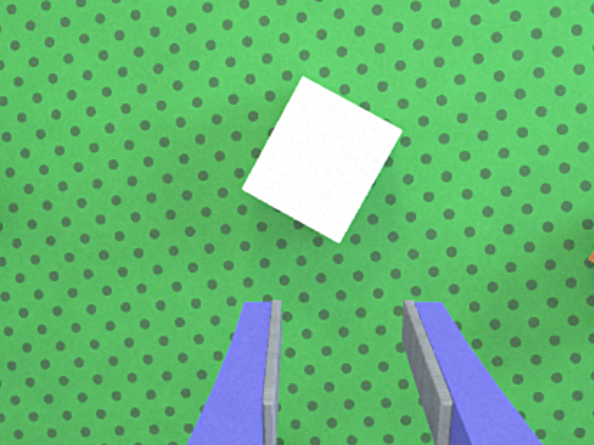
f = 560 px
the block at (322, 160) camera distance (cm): 28.1
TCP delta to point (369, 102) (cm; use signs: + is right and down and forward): (3.0, -2.2, 20.1)
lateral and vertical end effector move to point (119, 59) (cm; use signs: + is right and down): (-11.7, -4.5)
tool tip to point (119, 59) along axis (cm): 21.7
